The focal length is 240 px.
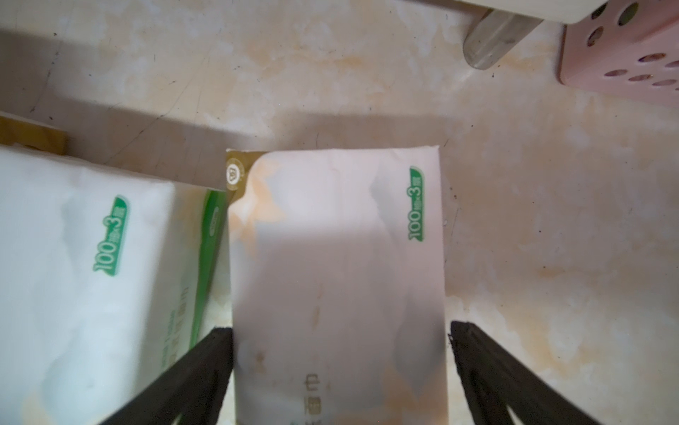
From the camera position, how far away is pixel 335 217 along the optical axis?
86 millimetres

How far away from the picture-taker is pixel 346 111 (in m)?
0.150

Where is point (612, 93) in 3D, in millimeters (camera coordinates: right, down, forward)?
(182, -72, 159)

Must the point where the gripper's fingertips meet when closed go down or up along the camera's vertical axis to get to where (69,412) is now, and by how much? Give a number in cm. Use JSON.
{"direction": "down", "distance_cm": 1.9}

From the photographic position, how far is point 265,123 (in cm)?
14.7

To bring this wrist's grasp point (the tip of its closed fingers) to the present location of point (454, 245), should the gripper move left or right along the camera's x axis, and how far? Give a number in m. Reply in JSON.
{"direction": "right", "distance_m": 0.073}

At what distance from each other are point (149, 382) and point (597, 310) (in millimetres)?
261

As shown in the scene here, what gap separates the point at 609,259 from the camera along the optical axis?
0.527 feet

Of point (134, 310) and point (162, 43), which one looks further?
point (162, 43)

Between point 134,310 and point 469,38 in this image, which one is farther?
point 469,38

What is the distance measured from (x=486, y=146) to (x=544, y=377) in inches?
5.82

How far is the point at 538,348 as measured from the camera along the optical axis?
15.8 cm

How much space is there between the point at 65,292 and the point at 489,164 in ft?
0.714

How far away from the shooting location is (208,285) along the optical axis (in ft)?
0.487

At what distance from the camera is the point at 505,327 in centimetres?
15.6

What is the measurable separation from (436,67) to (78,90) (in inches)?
8.59

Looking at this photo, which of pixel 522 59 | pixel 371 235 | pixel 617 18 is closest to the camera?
pixel 371 235

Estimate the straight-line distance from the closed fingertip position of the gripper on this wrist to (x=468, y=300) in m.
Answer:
0.102

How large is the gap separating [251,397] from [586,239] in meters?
0.216

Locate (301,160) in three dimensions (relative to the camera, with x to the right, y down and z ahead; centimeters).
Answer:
(-1.4, -1.7, 8.6)

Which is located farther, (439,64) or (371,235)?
(439,64)

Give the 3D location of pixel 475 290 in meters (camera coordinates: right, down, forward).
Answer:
(0.088, 0.049, 0.155)

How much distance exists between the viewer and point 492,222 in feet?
0.511

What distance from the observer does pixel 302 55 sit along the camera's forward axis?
148 millimetres

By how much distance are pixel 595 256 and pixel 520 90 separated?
0.380 feet

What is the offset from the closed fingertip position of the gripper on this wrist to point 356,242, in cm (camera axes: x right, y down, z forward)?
(0.5, -4.0, -1.0)

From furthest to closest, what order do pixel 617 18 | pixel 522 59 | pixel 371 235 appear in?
pixel 522 59
pixel 617 18
pixel 371 235
